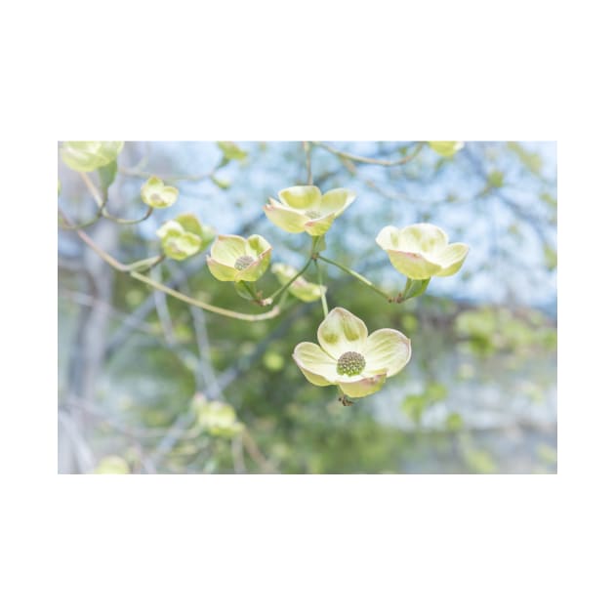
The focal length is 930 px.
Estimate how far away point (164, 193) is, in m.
0.690
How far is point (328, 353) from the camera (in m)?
0.591
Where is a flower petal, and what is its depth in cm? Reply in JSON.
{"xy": [413, 265], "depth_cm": 56.7}
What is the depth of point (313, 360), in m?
0.584
